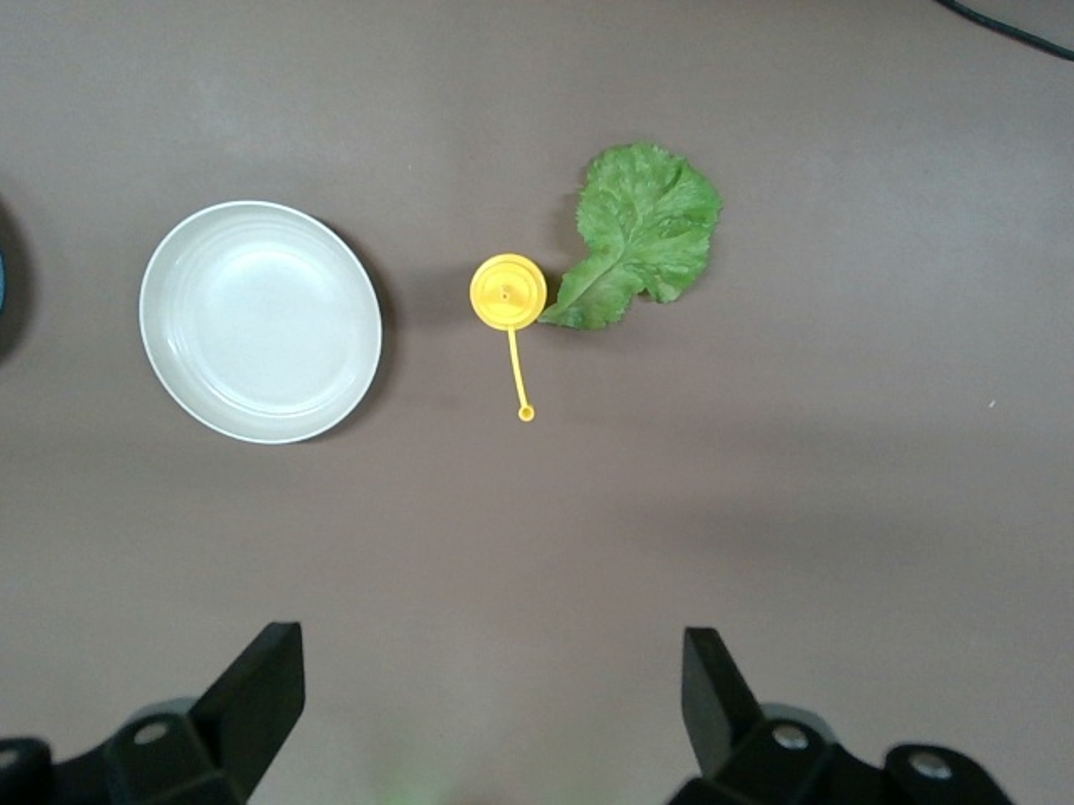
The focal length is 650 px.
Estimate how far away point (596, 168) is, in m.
0.51
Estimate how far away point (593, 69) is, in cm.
50.3
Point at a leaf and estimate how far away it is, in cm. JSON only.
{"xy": [646, 205], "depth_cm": 51.6}
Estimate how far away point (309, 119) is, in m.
0.51
